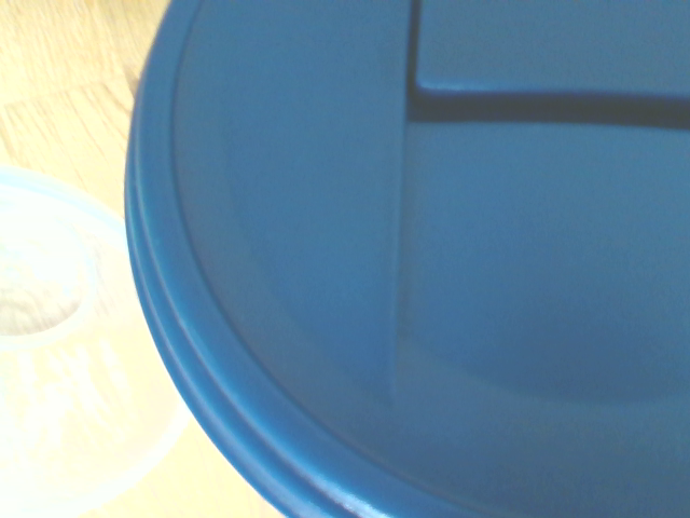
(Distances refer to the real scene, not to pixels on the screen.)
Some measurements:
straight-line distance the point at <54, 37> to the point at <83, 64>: 16 mm
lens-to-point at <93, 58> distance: 301 mm
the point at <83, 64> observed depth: 301 mm
